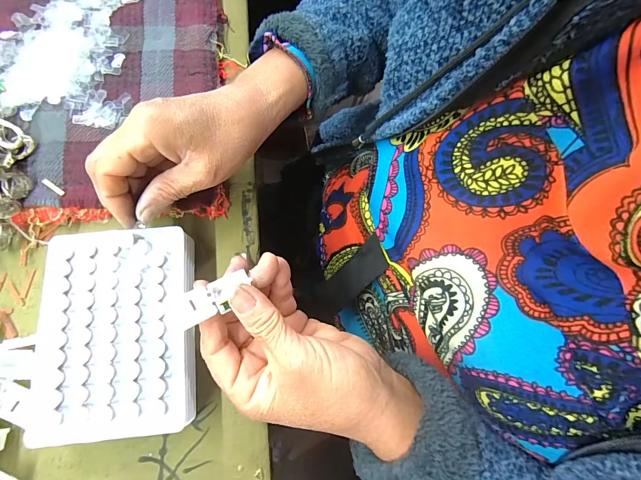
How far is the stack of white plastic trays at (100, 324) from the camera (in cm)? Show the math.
Opposite edges: (109, 230), (109, 441)
Actual span: about 14.6 cm
Apparent span = 441 - 230 = 211 px
Focal length: about 340 px
Depth = focal length * actual span / apparent span = 340 * 14.6 / 211 = 23.5 cm
